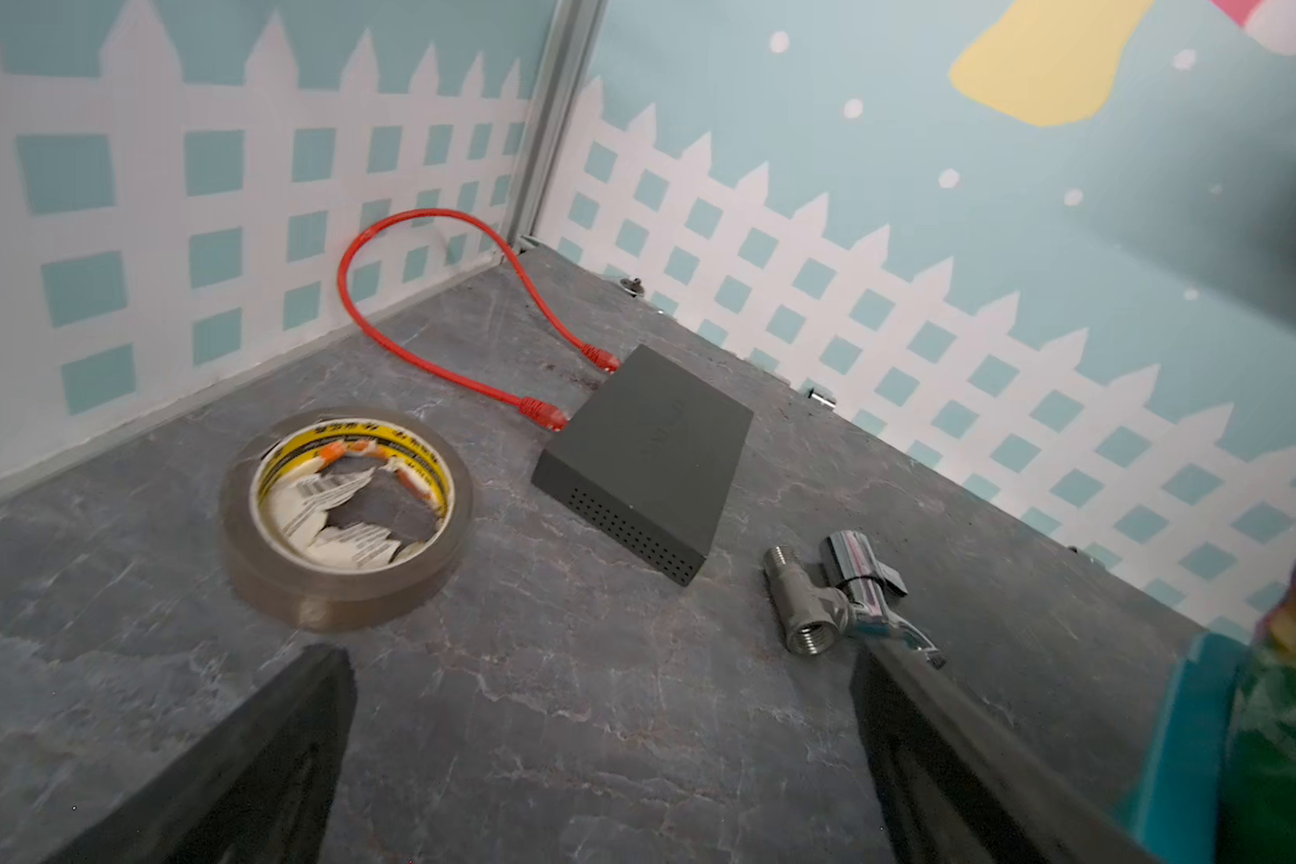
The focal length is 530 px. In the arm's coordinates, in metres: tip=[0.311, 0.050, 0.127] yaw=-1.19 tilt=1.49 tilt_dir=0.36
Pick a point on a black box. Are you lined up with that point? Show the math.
Black box: pixel (643, 460)
Where the gripper would land, going straight down: below the image
Gap right in the image ≈ 0.063 m
Gap up in the image ≈ 0.184 m
Image right, in the arm's axes = (cos(yaw), sin(yaw)) = (cos(-1.19), sin(-1.19)) = (0.372, -0.928)
Image up, in the arm's axes = (-sin(yaw), cos(yaw)) = (0.928, 0.372)
Move = gap right · image right + gap up · image up = 0.063 · (0.372, -0.928) + 0.184 · (0.928, 0.372) = (0.194, 0.010) m
Target = tip + move = (0.311, 0.050) + (0.194, 0.010) = (0.505, 0.060) m
Distance to move = √(0.194² + 0.010²) = 0.194 m
Lined up (within 0.02 m)? 0.194 ≥ 0.02, so no
